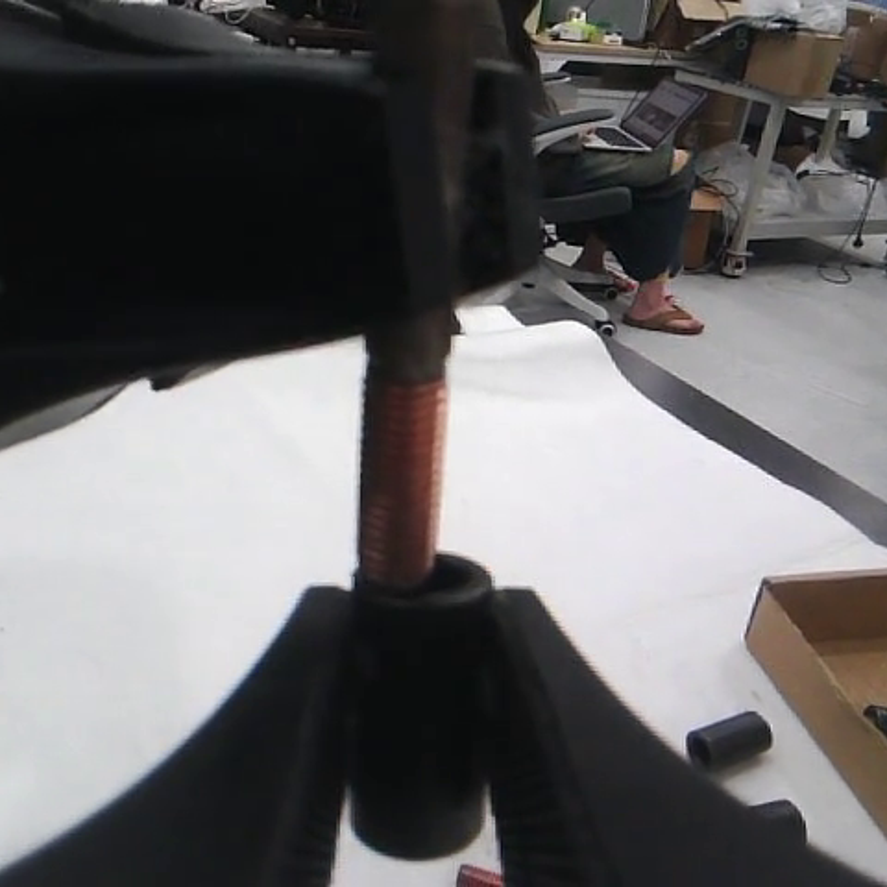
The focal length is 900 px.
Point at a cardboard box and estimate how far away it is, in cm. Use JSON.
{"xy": [797, 63], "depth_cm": 327.4}
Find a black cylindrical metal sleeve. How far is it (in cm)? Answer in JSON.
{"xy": [714, 747], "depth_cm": 38.5}
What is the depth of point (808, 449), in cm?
228.8
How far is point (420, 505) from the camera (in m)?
0.104
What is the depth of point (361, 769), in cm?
10.8
